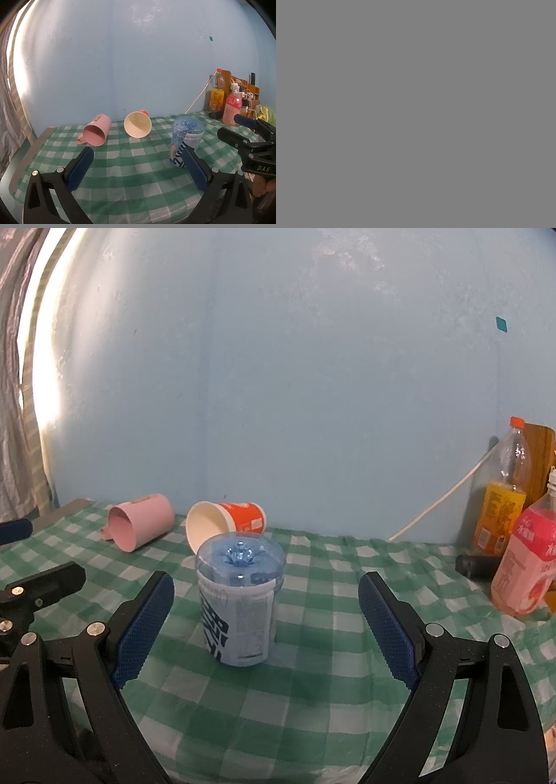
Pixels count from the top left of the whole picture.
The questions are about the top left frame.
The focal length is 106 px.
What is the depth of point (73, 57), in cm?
32.7
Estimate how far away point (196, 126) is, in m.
0.188
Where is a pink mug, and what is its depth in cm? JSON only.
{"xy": [96, 130], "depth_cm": 33.3}
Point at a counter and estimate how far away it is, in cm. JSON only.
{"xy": [120, 172], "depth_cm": 21.5}
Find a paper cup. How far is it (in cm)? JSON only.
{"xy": [137, 124], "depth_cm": 38.9}
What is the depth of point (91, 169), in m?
0.215
